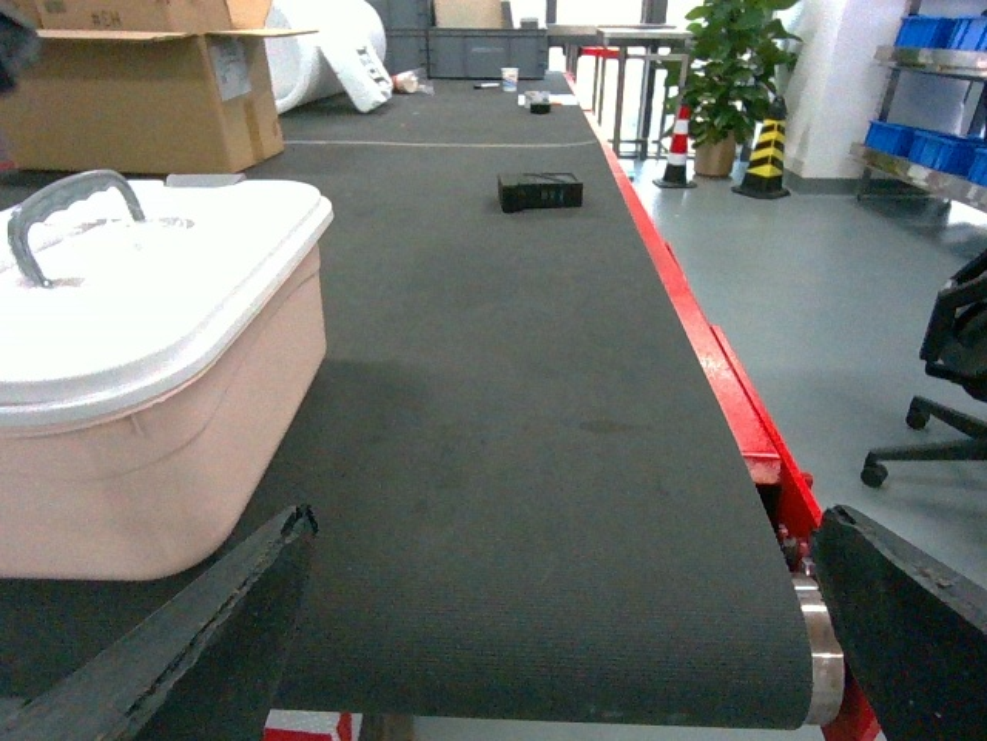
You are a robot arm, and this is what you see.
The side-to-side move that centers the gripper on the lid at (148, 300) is 0.198 m to the left.
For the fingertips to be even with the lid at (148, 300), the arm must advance 0.221 m.
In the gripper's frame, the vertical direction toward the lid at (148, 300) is down.
